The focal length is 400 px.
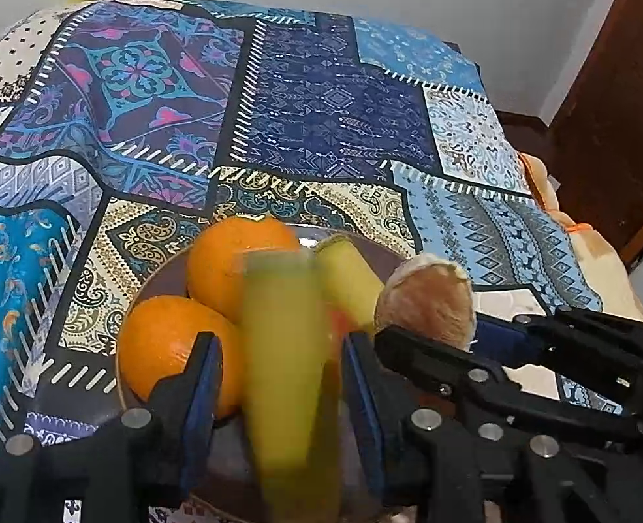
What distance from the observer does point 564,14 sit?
1.387 metres

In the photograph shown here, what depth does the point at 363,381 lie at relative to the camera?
0.096m

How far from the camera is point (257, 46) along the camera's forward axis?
41.2cm

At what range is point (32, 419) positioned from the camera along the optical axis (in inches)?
5.84

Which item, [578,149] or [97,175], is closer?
[97,175]

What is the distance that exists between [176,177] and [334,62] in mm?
247

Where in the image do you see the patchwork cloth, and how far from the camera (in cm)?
[316, 106], 37.8 cm

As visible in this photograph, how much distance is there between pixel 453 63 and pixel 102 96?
0.433 metres

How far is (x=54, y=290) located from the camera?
0.613 feet

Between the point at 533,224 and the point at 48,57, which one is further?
the point at 533,224

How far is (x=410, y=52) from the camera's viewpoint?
46.5cm

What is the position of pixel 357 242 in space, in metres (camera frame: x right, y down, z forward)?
(0.024, -0.013, 0.270)

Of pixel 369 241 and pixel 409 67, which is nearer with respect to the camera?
pixel 369 241

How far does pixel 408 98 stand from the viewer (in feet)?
1.409

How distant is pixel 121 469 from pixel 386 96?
17.05 inches

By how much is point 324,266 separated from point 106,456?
7.04 inches

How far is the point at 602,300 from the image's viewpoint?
0.317m

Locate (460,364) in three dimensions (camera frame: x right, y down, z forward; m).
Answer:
(0.048, 0.035, 0.129)
